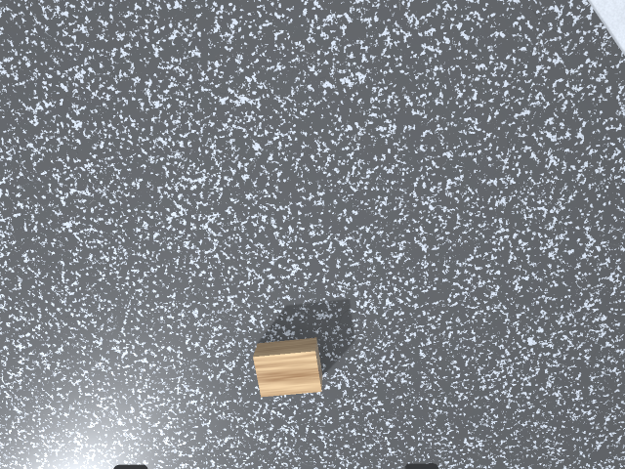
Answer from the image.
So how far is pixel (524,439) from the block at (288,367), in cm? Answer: approx. 13.3 centimeters
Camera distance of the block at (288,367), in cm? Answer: approx. 22.9 centimeters
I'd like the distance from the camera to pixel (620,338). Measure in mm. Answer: approx. 229 millimeters
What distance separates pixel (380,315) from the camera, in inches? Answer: approx. 9.2 inches
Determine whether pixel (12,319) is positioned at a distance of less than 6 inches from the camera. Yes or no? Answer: no
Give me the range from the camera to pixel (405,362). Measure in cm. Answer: approx. 24.0 centimeters
